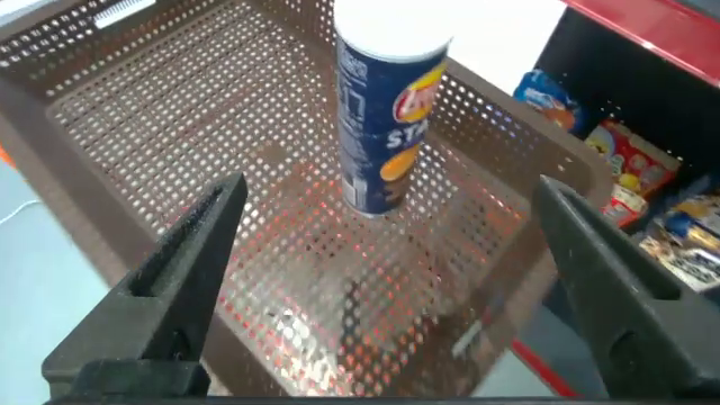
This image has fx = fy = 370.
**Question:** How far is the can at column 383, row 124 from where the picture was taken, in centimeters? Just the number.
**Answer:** 25.2

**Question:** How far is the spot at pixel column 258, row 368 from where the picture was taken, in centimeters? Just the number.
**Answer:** 32.2

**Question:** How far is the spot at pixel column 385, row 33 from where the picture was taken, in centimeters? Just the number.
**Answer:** 20.2

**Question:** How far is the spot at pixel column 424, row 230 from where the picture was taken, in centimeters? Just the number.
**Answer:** 38.5

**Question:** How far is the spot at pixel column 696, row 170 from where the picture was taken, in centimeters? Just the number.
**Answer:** 67.4

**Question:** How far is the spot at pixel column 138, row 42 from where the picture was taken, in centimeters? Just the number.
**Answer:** 47.4

